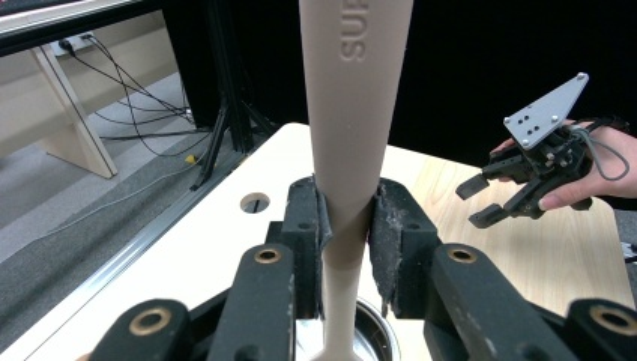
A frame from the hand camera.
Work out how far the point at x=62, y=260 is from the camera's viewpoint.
1.25 m
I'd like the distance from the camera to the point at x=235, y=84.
1.48 m
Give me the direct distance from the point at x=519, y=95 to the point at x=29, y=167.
2.27 m
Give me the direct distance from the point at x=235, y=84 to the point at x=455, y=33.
0.94 m
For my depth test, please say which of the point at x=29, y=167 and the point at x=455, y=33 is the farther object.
the point at x=29, y=167
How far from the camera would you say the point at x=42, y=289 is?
1.16 m
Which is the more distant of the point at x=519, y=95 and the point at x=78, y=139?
the point at x=78, y=139
